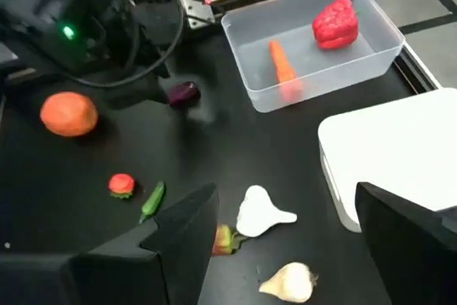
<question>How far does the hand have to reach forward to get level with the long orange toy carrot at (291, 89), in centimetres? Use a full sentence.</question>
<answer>The forward offset of the long orange toy carrot at (291, 89) from the gripper's fingertips along the gripper's pointing direction is 33.1 cm.</answer>
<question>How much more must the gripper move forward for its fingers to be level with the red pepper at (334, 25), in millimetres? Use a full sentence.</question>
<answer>The red pepper at (334, 25) lies ahead of the gripper tips, along the gripper axis, by 414 mm.</answer>
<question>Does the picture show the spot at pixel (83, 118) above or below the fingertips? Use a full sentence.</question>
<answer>The spot at pixel (83, 118) appears above the fingertips in the picture.</answer>
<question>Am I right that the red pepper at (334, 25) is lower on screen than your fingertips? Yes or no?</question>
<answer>No.</answer>
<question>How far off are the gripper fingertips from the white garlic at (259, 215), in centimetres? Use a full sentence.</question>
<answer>The separation between the fingertips and the white garlic at (259, 215) measures 24.6 cm.</answer>
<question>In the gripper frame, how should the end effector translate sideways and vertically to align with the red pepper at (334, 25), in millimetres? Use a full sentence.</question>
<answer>The sideways and vertical offset from the gripper's axis to the red pepper at (334, 25) is 100 mm to the right and 91 mm up.</answer>
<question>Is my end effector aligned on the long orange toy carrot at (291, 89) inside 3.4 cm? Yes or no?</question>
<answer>Yes.</answer>
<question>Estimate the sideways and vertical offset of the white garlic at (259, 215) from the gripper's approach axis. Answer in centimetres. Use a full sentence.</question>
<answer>In the gripper's own frame, pointing the fingers straight at the white garlic at (259, 215) calls for a shift of 2.3 cm to the left and 14.2 cm down.</answer>
